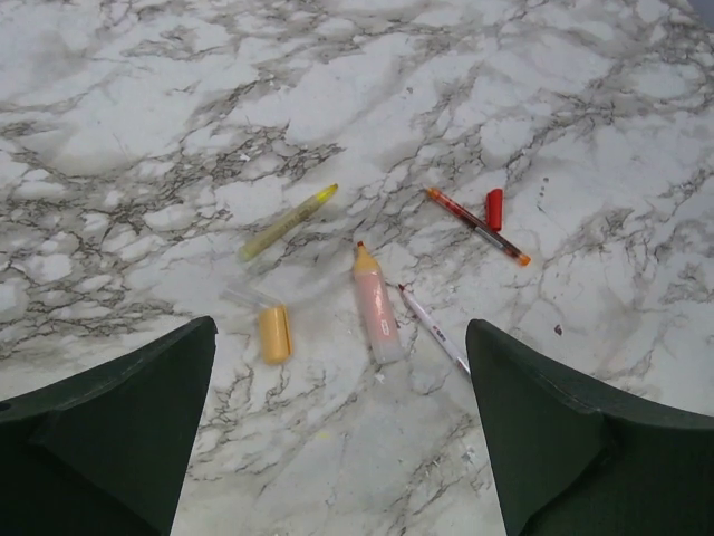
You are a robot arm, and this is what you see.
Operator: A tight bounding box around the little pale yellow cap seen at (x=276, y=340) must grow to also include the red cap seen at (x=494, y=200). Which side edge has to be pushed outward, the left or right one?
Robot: right
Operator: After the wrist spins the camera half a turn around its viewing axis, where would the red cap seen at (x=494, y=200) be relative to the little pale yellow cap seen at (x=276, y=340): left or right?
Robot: left
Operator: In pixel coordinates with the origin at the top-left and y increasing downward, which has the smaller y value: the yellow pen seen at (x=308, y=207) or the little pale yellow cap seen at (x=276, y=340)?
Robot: the yellow pen
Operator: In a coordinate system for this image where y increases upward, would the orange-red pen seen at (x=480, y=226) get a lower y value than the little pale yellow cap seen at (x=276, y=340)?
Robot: no
